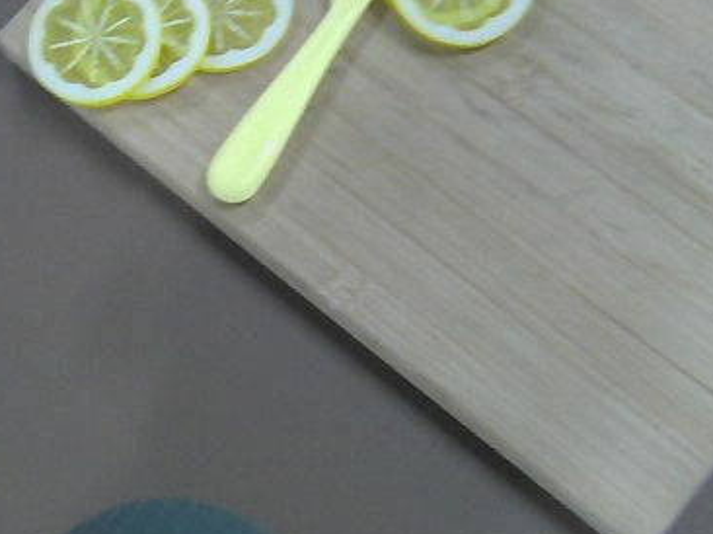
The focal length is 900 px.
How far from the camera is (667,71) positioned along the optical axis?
0.37 meters

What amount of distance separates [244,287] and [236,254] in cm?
1.5

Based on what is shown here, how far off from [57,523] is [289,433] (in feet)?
0.32

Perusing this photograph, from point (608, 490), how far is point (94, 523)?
0.702 ft

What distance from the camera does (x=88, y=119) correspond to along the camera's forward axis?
376mm

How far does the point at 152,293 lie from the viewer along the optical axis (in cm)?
36.5

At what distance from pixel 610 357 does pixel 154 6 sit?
227 mm

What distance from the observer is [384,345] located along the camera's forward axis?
34.4 cm

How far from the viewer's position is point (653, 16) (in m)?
0.38

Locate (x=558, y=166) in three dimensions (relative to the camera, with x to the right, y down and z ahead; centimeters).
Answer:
(7.7, -3.8, 36.3)

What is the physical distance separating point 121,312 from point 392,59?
151 millimetres

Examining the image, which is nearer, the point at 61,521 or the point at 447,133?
the point at 61,521

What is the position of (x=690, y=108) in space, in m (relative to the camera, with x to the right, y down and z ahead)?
(0.128, -0.061, 0.370)

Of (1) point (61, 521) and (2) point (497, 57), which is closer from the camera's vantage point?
(1) point (61, 521)

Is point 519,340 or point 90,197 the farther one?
point 90,197

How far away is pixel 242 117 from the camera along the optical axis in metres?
0.37

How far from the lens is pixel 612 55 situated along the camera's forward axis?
0.38m

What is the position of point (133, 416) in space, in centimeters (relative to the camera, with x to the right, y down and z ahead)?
(-8.9, 5.9, 35.1)

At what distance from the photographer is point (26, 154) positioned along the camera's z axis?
38.2 cm

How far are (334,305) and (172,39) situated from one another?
0.13 m

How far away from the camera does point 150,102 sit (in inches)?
14.60
